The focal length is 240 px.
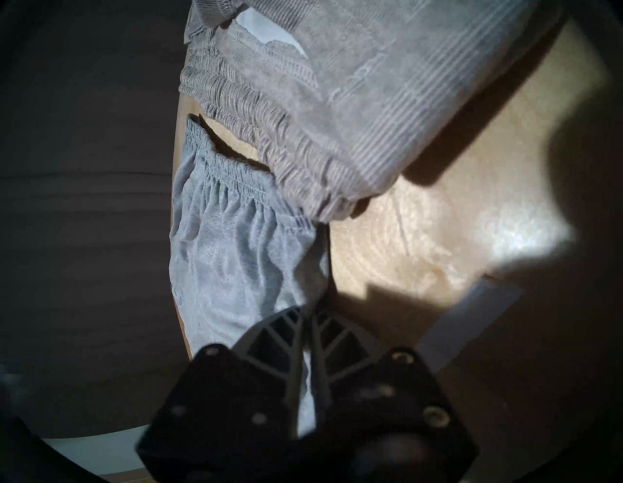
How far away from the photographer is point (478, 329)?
0.060 metres

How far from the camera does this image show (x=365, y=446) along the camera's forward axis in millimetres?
42

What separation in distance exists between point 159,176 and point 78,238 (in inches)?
17.94

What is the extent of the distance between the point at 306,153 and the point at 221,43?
0.375ft

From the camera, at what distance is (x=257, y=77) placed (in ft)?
0.333

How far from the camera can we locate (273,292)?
13.1 cm

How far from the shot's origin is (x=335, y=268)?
0.104 meters

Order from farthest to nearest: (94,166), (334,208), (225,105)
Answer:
(94,166) > (225,105) > (334,208)

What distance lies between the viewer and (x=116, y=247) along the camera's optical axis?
0.986 metres

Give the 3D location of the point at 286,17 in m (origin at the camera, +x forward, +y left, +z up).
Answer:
(0.072, 0.008, 0.080)

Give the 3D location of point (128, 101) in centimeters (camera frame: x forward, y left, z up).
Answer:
(69.3, 62.0, 47.9)

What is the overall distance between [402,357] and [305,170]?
70mm

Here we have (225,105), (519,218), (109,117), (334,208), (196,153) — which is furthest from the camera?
(109,117)

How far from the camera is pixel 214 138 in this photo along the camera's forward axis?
21.8 cm

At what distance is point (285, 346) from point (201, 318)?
0.869ft

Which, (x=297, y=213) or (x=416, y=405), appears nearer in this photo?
(x=416, y=405)

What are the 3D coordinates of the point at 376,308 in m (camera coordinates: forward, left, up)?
(0.088, -0.026, -0.026)

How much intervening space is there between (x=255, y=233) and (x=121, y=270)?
1.303 metres

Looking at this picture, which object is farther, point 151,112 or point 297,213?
point 151,112

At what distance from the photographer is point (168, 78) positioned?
72.0 cm

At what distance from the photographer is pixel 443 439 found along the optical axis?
0.042 meters

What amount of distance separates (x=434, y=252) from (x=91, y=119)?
3.488 ft
